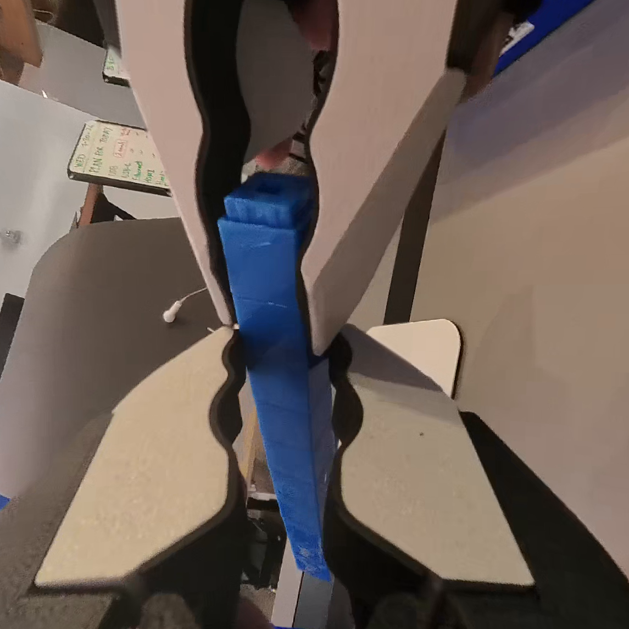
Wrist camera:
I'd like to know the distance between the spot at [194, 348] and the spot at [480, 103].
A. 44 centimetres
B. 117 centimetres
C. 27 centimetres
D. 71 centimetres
A. 44 centimetres
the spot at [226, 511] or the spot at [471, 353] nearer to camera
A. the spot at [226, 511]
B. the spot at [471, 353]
A. the spot at [226, 511]
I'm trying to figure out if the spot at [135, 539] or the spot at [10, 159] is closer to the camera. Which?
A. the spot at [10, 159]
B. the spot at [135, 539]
B. the spot at [135, 539]
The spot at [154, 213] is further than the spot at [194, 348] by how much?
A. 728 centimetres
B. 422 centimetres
B. 422 centimetres
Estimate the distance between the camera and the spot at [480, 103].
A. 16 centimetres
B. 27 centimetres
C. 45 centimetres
C. 45 centimetres
